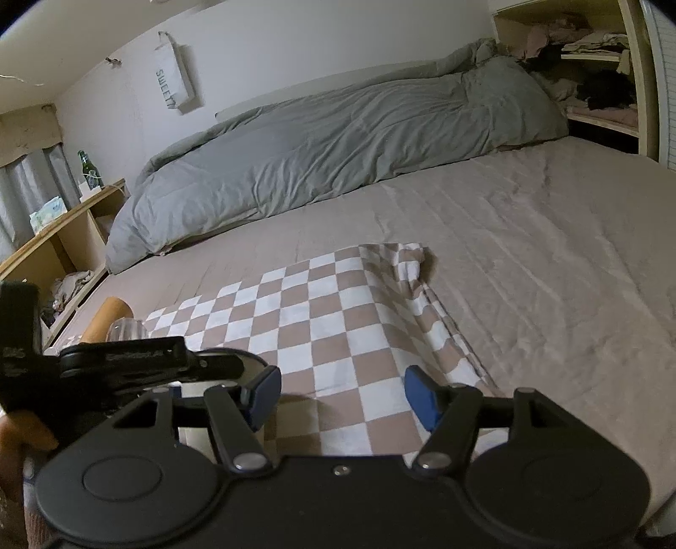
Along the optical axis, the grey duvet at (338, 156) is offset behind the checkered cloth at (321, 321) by 23.8 inches.
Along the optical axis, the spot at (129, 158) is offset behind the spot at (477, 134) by 9.1 inches.
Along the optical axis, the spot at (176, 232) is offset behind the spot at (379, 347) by 25.4 inches.
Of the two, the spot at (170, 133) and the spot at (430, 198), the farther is the spot at (170, 133).
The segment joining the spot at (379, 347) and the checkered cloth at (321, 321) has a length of 3.4 inches.
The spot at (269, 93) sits 43.6 inches from the camera.
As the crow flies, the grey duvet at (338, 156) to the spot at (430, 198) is 15.1 inches.
